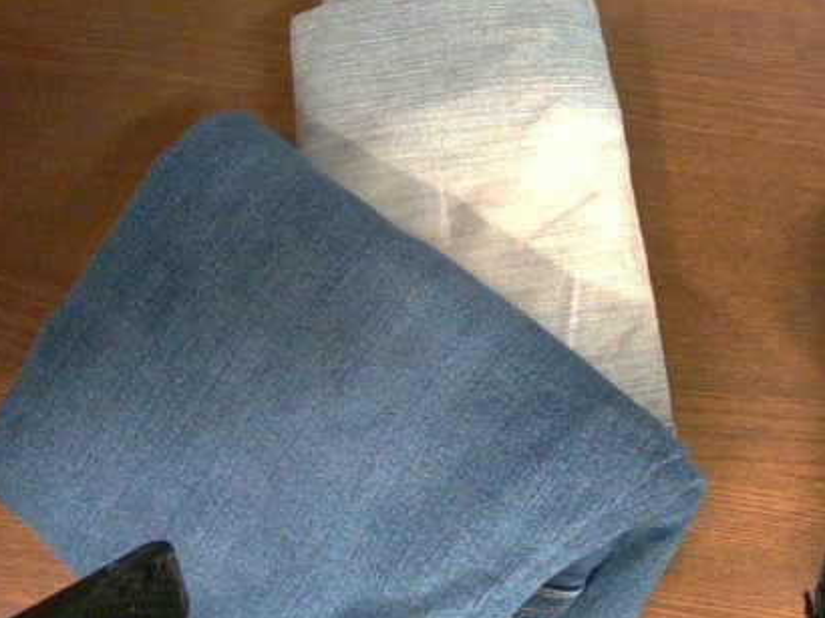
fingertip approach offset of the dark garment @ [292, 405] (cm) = 12.3
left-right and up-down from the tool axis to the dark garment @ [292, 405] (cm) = left: 7.4, down: 4.6
